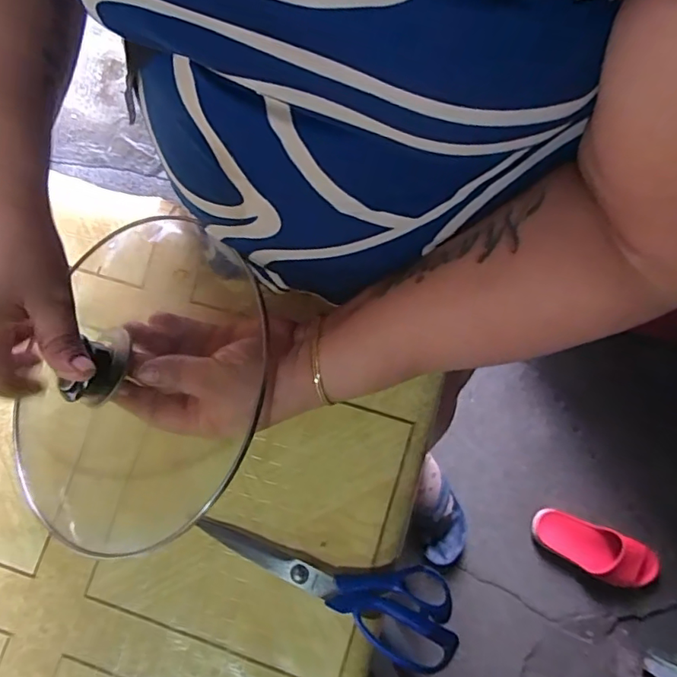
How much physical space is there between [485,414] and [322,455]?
0.792m

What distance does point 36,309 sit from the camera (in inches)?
11.64

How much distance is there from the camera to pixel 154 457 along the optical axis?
0.432 meters

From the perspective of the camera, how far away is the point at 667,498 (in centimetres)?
115.8

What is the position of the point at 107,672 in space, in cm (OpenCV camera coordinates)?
(-18.4, 26.3, 40.0)

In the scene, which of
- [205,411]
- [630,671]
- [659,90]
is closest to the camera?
[659,90]

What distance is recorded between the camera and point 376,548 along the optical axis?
41.6 cm

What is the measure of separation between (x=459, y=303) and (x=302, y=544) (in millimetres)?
231

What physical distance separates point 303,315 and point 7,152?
9.33 inches

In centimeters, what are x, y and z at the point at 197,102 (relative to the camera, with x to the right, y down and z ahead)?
(-7.7, -12.6, 27.5)

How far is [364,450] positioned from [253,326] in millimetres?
136

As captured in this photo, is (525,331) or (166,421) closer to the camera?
(525,331)

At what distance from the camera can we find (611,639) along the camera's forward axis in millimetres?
1051

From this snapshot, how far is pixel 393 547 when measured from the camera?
419mm

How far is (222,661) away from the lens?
396 mm

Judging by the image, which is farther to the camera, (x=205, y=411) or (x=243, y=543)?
(x=243, y=543)

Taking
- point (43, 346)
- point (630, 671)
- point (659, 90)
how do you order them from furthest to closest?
point (630, 671), point (43, 346), point (659, 90)

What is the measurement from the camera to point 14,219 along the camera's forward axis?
294 millimetres

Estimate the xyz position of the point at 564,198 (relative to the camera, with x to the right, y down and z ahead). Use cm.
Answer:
(11.9, -7.5, 29.7)

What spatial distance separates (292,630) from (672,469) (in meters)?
1.066

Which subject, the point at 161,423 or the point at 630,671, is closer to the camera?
the point at 161,423

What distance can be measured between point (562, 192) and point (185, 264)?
302 millimetres

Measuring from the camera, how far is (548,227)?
29.3 centimetres
